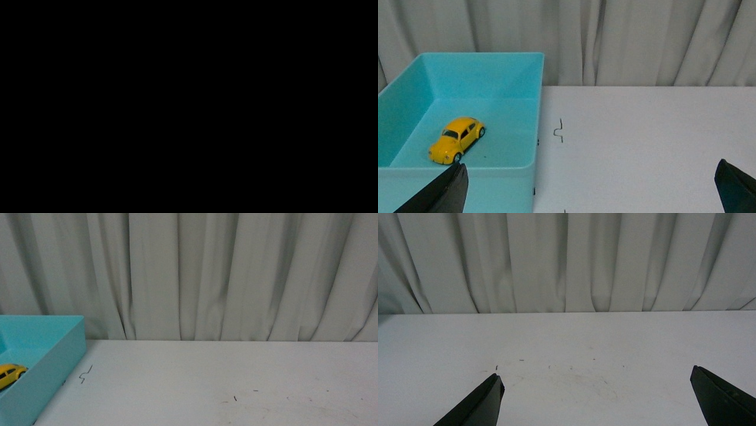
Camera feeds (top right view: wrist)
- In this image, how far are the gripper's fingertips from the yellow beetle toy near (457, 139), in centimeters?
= 38.6
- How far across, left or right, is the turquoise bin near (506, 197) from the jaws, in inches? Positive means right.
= -2.7
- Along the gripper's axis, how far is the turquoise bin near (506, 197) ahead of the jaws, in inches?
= 6.9
